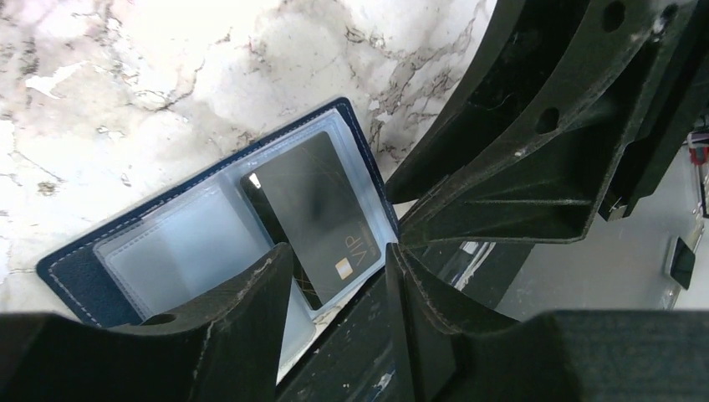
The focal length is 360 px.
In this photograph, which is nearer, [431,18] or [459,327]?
[459,327]

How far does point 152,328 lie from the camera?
2.46 inches

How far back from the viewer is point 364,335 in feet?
0.784

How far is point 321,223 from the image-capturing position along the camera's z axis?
19.8 centimetres

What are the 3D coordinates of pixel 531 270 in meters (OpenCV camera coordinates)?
(0.169, 0.064, 0.351)

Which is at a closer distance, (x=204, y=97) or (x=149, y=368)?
(x=149, y=368)

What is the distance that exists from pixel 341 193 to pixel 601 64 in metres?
0.133

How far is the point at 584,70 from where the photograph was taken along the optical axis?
10.9 cm

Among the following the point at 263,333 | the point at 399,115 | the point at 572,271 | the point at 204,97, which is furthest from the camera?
the point at 572,271

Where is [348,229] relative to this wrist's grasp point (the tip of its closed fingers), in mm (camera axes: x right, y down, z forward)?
(2, -5, 60)

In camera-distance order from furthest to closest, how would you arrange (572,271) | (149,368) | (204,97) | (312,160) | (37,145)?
(572,271) > (312,160) > (204,97) > (37,145) > (149,368)

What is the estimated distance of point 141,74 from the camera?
0.151 meters

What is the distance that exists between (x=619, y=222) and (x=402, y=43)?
41.4 cm

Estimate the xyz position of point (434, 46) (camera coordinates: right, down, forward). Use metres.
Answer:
(0.053, -0.109, 0.248)

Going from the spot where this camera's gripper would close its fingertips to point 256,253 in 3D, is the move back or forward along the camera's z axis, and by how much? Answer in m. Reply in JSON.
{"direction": "forward", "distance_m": 0.030}

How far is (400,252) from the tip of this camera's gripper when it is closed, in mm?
30

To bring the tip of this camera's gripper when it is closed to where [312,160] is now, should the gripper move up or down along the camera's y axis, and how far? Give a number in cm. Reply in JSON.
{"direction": "up", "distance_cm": 4.3}

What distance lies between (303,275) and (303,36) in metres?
0.127

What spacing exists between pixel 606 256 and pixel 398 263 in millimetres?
458

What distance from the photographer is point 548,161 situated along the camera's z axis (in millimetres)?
145

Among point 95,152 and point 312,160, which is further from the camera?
point 312,160

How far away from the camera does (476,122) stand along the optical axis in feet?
0.539

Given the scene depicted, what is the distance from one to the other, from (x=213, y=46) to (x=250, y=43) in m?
0.018

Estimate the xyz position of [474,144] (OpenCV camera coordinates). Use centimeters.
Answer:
(5.5, -2.9, 17.2)

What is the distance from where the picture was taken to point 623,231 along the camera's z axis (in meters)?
0.484

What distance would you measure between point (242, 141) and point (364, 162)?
2.74 inches

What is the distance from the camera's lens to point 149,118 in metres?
0.154
